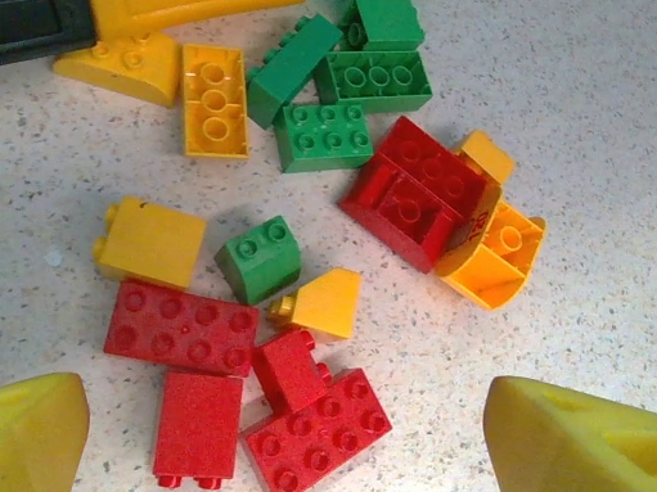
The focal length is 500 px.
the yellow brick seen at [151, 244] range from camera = 21.4 centimeters
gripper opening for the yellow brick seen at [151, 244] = 3.9 centimeters
